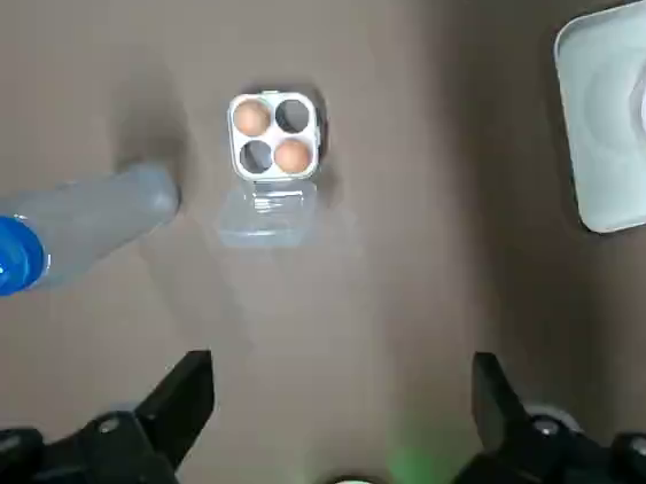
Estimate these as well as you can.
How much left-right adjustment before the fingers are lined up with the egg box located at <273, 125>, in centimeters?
11.0 centimeters left
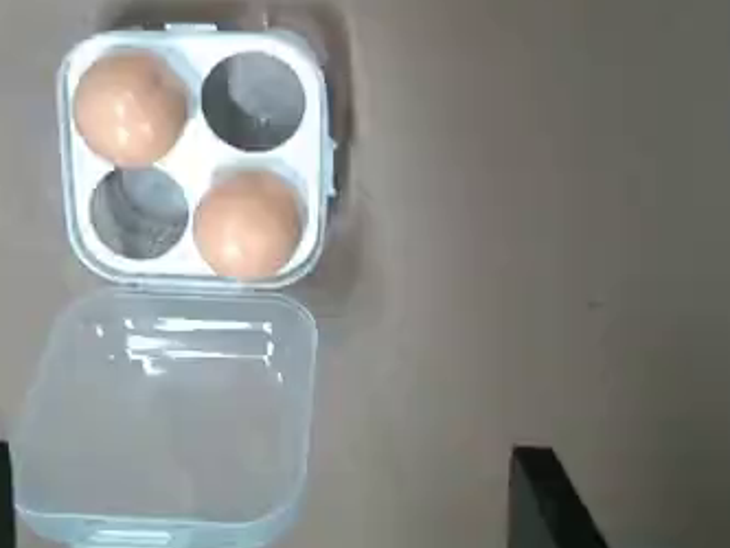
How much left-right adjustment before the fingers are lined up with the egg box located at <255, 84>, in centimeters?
1.7 centimeters left
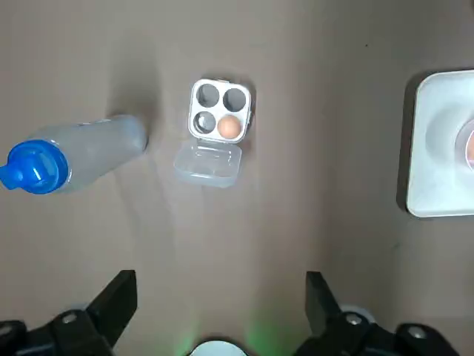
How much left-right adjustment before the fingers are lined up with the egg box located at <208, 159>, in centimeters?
4.7 centimeters left
